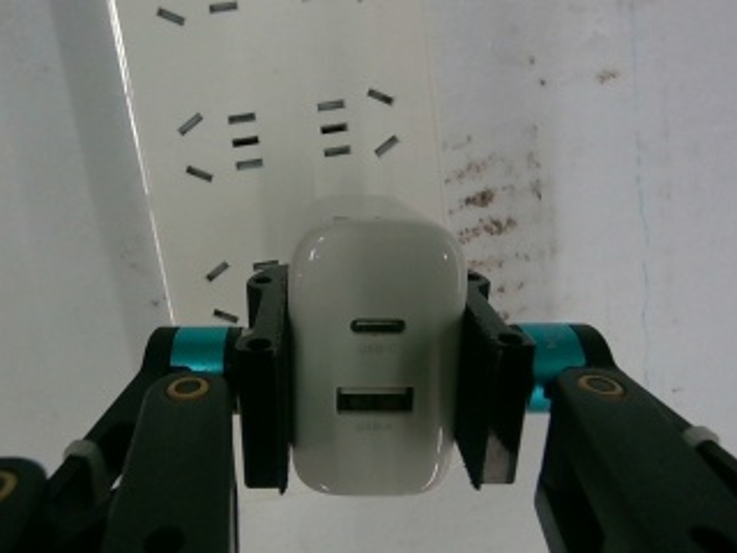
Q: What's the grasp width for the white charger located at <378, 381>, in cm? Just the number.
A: 2.9
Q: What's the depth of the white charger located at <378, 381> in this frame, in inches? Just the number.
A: 3.5
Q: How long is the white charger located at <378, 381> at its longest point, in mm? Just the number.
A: 52
